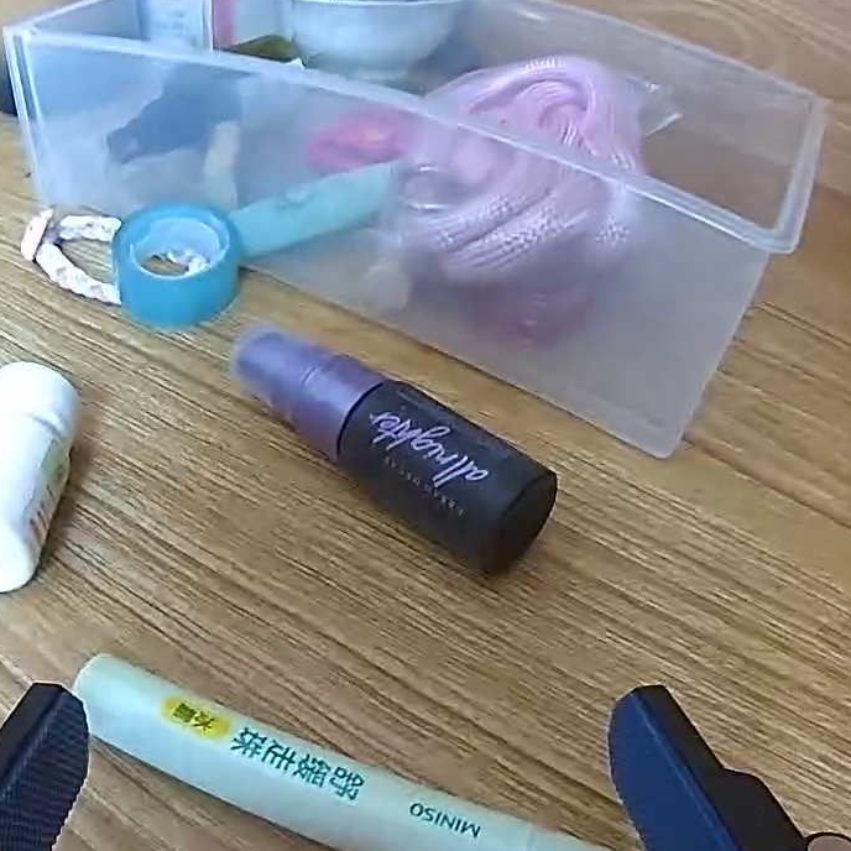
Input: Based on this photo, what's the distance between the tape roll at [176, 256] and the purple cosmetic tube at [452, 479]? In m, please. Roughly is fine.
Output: 0.13
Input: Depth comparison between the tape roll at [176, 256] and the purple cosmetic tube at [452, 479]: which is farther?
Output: tape roll
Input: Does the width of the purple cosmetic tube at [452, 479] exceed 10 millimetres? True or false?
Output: True
